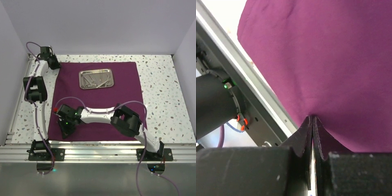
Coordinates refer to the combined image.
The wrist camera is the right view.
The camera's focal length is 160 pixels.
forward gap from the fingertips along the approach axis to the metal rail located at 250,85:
4.7 centimeters
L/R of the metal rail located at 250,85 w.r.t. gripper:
Left
